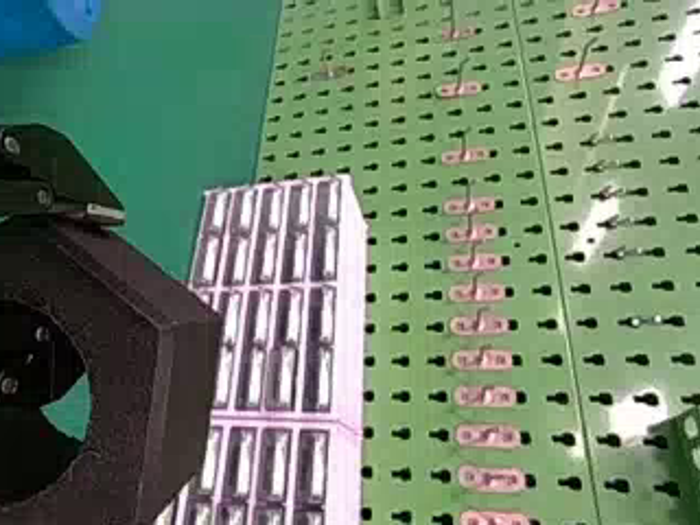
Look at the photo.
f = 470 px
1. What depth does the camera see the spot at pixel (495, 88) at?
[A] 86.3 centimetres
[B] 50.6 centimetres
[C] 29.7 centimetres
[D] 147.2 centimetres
A
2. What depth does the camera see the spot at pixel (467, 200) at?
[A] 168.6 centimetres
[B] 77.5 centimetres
B
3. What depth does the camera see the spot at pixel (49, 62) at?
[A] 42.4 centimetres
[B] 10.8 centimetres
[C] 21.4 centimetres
A
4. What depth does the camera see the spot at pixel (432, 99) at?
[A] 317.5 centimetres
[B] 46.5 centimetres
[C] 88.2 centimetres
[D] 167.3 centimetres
C
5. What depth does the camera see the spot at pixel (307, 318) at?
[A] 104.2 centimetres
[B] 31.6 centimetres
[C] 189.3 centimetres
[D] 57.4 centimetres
D
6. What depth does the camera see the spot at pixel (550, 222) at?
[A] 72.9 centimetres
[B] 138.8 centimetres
A
